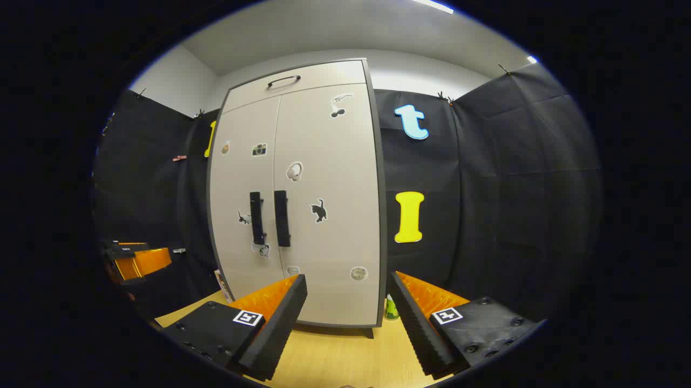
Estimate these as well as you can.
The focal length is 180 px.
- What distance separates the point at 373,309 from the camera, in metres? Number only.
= 0.381
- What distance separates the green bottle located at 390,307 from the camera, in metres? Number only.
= 0.540
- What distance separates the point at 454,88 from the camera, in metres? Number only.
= 0.875
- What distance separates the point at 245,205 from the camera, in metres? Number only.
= 0.411
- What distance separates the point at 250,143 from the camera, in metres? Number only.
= 0.409
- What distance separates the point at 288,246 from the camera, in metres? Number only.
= 0.369
